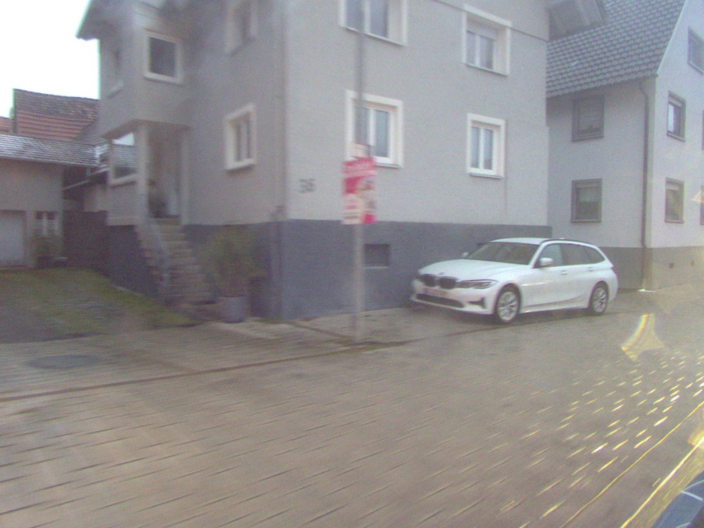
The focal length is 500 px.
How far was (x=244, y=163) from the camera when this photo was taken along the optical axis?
10084 mm

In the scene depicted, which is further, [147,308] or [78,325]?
[147,308]

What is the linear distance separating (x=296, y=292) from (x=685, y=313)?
8.51 metres

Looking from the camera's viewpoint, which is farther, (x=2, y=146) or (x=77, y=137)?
(x=77, y=137)

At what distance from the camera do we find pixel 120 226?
506 inches

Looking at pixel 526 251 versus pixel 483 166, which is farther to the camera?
pixel 483 166

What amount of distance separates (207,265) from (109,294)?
4.68 metres

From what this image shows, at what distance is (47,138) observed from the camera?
20.2 meters

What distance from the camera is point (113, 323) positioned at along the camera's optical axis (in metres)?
8.63

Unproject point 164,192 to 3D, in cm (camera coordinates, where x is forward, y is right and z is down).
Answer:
(1420, -551, -202)

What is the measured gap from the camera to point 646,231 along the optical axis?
17212 millimetres

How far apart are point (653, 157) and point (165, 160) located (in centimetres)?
1516

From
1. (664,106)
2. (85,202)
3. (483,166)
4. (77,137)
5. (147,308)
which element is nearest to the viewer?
(147,308)

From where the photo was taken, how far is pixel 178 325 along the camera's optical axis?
8.65 meters

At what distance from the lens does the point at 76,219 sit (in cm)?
1818

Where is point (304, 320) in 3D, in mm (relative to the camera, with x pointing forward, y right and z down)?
(8606, -823, 921)

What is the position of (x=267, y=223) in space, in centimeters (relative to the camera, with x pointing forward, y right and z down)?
(888, -151, -69)

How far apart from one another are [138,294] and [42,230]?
368 inches

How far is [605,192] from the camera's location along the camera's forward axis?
59.1ft

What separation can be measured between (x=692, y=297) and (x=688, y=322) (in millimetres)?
5767

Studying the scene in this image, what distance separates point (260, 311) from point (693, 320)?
8143mm

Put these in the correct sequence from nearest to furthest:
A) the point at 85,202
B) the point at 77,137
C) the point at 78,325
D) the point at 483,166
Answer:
the point at 78,325, the point at 483,166, the point at 85,202, the point at 77,137

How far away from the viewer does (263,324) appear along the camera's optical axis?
814 centimetres
